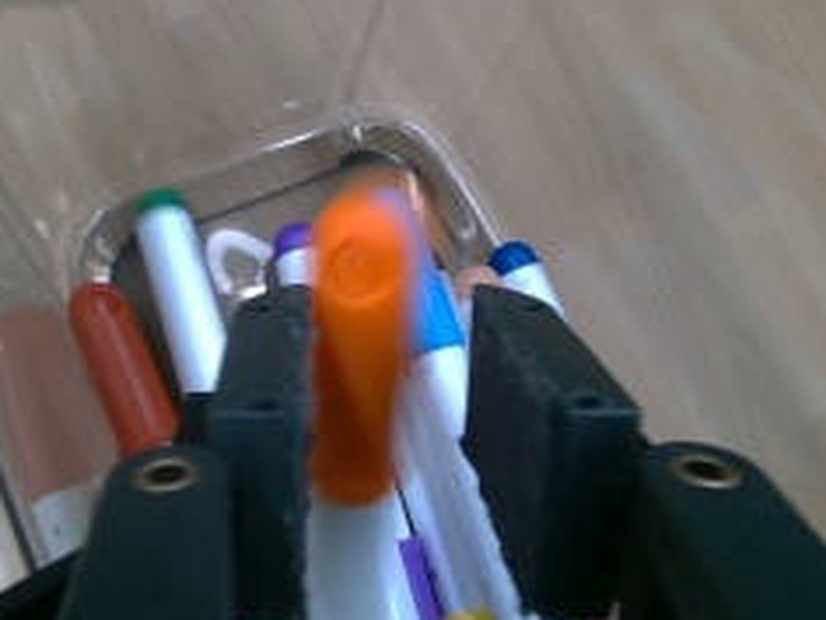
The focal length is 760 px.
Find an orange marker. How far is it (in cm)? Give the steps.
Position in the image: (106, 327)
Edge pixels: (91, 378), (150, 355)
Apparent size = √((150 − 91)² + (378 − 355)²) = 63 px
True size ≈ 1.6 cm
Distance from the camera = focal length × true size / apparent size = 760 × 1.6 / 63 = 19.3 cm
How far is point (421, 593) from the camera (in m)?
0.18
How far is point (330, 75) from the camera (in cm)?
24.9
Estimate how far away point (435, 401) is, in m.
0.19
